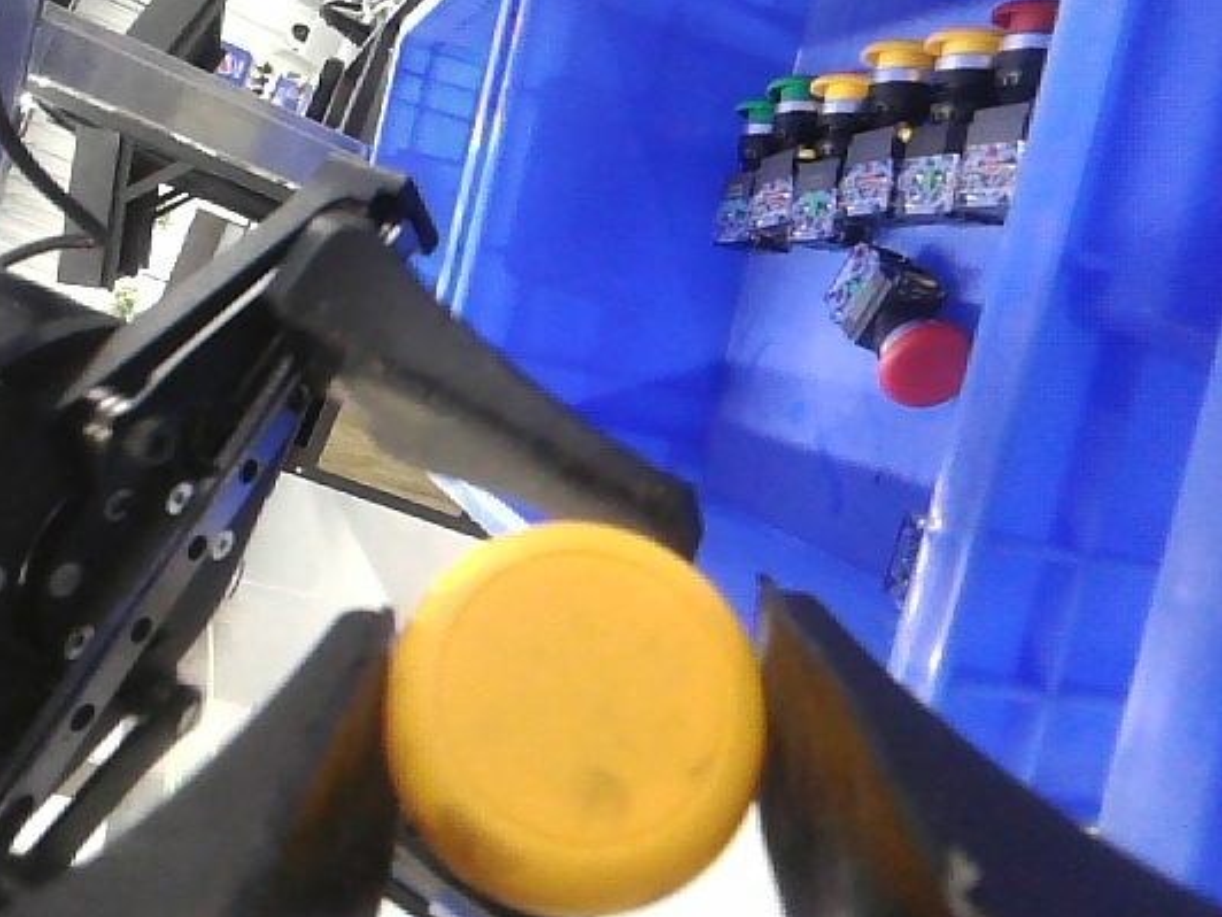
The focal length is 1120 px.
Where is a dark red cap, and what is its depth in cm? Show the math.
Position in the image: (926, 355)
Edges: (925, 322), (925, 405)
Size in the image = 405 − 322 = 83 px
True size ≈ 3.2 cm
Depth = focal length × true size / size in the image = 1120 × 3.2 / 83 = 43.2 cm
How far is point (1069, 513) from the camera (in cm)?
19.1
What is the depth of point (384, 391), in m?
0.18
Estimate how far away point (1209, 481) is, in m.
0.15
